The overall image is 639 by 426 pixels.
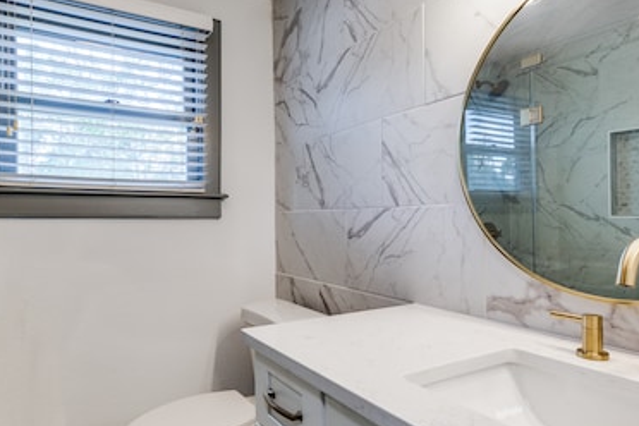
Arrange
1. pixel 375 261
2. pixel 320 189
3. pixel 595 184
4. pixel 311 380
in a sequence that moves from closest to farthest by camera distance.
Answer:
pixel 311 380
pixel 595 184
pixel 375 261
pixel 320 189

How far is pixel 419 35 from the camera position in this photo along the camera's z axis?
4.48ft

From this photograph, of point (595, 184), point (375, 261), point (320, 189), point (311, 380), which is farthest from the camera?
point (320, 189)

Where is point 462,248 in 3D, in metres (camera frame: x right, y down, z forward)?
(0.39, 0.10, 1.22)

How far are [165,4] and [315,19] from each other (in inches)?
25.8

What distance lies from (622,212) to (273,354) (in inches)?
29.7

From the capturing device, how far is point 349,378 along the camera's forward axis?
710mm

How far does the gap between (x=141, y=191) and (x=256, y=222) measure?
1.80 feet

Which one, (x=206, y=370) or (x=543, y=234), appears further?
(x=206, y=370)

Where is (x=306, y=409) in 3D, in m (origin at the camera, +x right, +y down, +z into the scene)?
(-0.02, 0.36, 0.80)

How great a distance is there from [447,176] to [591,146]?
0.39 m

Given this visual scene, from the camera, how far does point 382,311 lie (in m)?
1.24

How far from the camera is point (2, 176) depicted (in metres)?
1.56

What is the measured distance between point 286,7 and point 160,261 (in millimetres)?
1309

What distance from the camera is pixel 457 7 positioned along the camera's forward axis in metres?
1.25

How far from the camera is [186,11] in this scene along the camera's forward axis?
1904mm

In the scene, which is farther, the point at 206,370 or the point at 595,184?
the point at 206,370

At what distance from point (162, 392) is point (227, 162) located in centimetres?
105

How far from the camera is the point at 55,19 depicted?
165 cm

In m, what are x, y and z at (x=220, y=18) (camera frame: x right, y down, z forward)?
(-0.46, -0.91, 2.06)

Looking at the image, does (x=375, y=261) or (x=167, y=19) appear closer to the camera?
(x=375, y=261)

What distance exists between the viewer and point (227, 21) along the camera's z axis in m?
2.08

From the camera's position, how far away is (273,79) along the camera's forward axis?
2175mm
